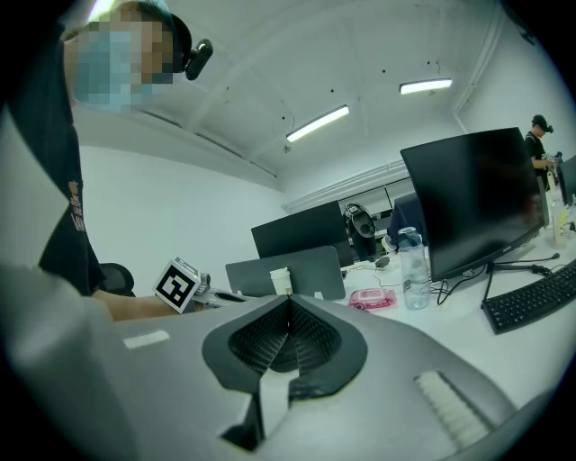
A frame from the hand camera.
Query: Find the distance between point (266,112) and the camera. Tell me briefly.
Result: Depth: 6.8 feet.
Query: Estimate depth: point (181,249). Tell me briefly.
Result: Approximately 4.6 feet.
Query: Depth reading at point (274,160)? Tell me briefly.
Result: 11.5 feet.
Query: Where along the depth axis is point (175,267), counting from the camera? Tell me briefly.
Result: Depth: 0.6 feet.
Query: When you look at this picture and think about how far things are from the camera, which would you say is nearer, point (310,252) or point (220,126)? Tell me briefly.
Result: I'd say point (310,252).
Query: Give the depth of point (230,191) relative to the camera. Tell me briefly.
Result: Depth: 7.7 feet.
Query: How far is point (175,267) from point (266,112)? Tell me briefly.
Result: I'd say 9.7 feet.
